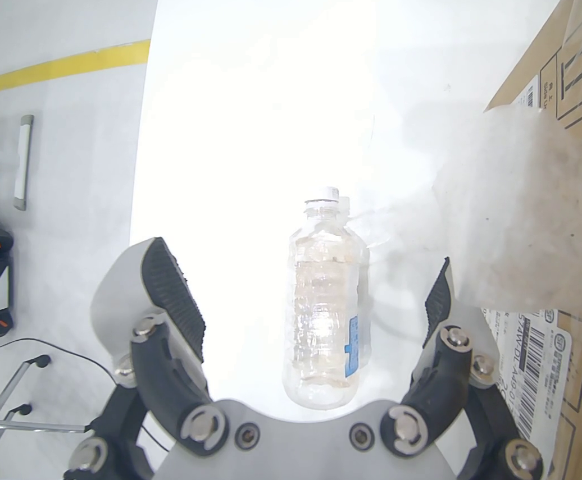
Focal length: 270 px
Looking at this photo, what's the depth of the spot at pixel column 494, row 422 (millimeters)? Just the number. 68
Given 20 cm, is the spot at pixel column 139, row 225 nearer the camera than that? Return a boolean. false
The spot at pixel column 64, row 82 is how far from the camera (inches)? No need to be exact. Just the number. 48
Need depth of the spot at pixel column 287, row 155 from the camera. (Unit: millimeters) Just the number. 274
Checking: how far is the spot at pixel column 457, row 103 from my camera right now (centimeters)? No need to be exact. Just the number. 22
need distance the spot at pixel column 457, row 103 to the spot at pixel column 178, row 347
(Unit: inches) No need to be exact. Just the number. 11
